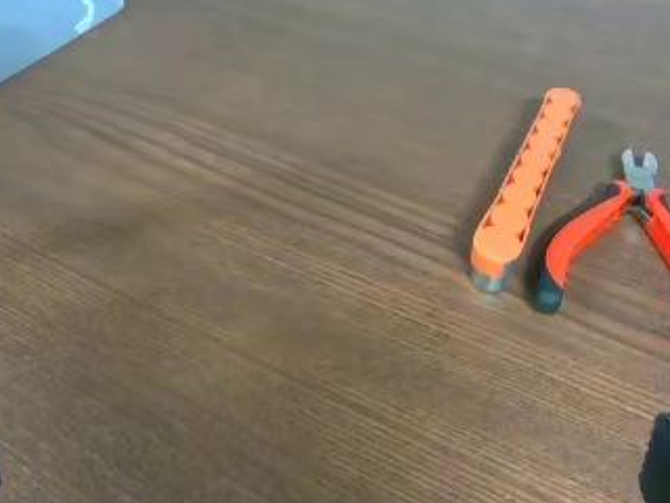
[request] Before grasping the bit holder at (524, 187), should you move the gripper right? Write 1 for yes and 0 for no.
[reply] 1
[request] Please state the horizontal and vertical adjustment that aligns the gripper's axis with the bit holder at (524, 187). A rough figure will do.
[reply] right 9cm, down 5cm
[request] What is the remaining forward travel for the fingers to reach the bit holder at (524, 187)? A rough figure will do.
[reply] about 19cm
